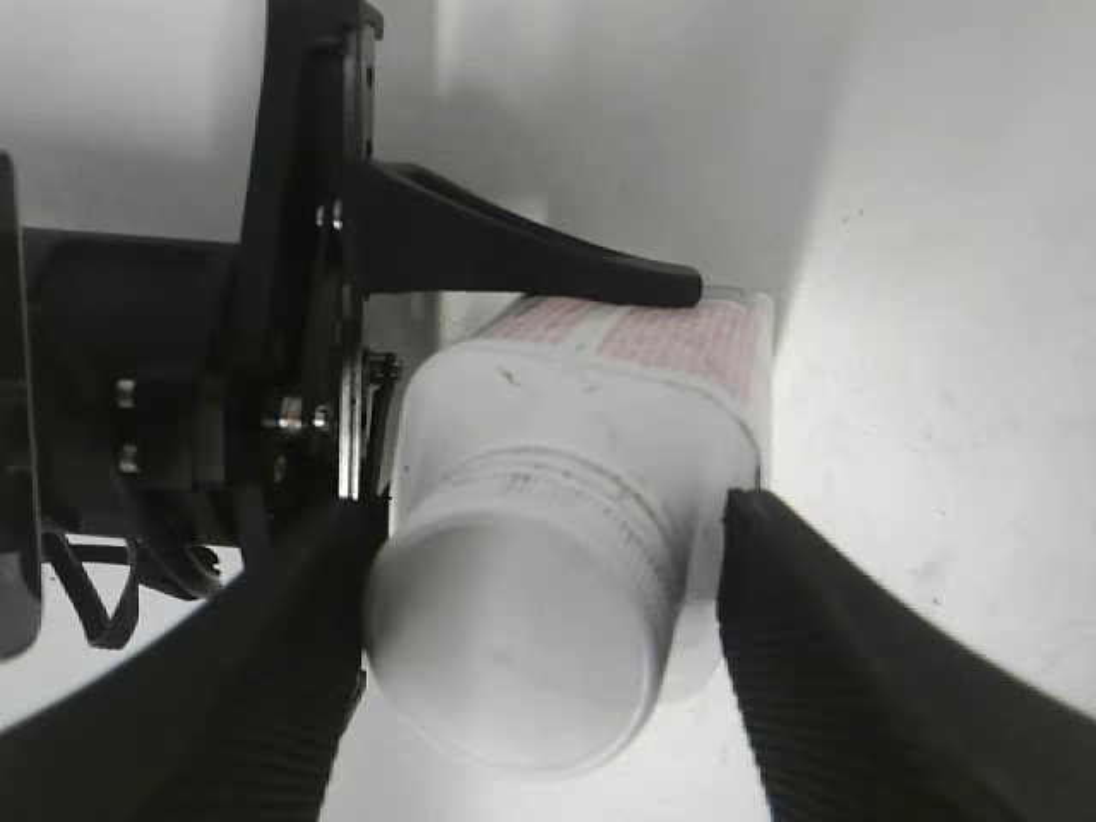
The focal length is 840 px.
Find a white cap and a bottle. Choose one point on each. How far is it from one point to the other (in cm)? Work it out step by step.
White cap: at (519, 624), depth ≈ 9.5 cm
Bottle: at (576, 444), depth ≈ 10.8 cm
Difference in the image plane ≈ 2.1 cm
Depth difference = 10.8 - 9.5 = 1.3 cm
Straight-line distance = √(difference in the image plane² + depth difference²) = √(2.1² + 1.3²) = 2.5 cm
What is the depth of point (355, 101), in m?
0.168
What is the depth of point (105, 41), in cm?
22.8
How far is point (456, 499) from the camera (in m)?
0.098
